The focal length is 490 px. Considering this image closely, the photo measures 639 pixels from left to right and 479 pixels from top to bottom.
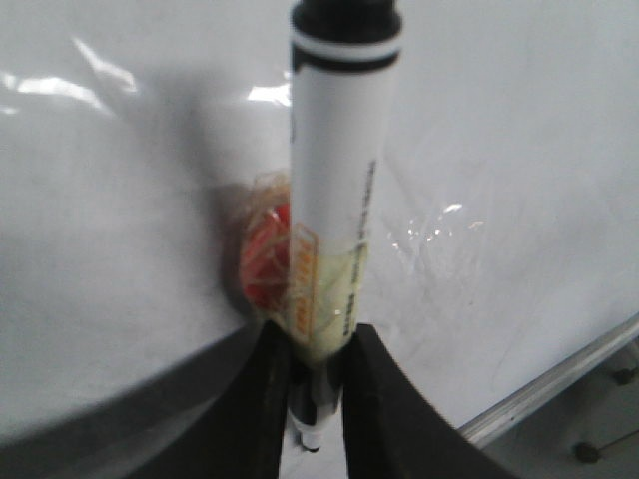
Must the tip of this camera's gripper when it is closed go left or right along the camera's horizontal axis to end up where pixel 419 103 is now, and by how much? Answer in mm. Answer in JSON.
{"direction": "right", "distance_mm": 28}

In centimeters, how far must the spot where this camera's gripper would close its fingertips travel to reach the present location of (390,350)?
6.2

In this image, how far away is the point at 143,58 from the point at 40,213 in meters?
0.032

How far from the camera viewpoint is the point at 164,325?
110 millimetres

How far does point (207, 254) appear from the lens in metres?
0.110

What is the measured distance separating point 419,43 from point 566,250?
6.22 inches

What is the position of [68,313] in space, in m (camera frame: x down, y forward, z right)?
(0.018, 0.095, -0.048)

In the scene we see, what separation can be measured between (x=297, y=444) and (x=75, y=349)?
84mm

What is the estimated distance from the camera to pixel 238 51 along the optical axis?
9.7 centimetres

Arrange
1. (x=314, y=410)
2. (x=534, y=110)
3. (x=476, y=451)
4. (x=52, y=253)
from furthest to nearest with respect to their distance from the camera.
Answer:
(x=534, y=110)
(x=314, y=410)
(x=52, y=253)
(x=476, y=451)

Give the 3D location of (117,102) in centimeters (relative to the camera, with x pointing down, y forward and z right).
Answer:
(-2.1, 8.7, -3.5)

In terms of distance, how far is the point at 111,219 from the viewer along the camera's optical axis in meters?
0.094

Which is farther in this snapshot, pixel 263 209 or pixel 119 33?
pixel 263 209

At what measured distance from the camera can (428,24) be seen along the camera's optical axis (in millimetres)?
128

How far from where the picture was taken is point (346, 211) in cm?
7.7

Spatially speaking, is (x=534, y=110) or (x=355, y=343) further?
(x=534, y=110)

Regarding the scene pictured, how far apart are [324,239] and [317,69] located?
2.9cm

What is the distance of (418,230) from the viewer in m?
0.158

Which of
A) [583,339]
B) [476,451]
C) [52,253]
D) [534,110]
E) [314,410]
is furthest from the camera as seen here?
[583,339]

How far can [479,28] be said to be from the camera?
0.141 meters

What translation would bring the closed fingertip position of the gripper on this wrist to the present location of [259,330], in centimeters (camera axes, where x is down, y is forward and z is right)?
(-0.4, 1.2, -1.5)

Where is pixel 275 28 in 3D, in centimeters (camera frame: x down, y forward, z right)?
(-3.9, 10.1, -0.9)

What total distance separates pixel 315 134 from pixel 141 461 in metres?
0.096

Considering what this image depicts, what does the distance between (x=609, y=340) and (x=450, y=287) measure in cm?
22.1

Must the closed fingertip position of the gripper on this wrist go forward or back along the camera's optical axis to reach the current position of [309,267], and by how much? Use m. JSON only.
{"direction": "back", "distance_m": 0.030}

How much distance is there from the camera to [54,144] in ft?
0.273

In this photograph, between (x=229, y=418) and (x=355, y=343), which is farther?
(x=355, y=343)
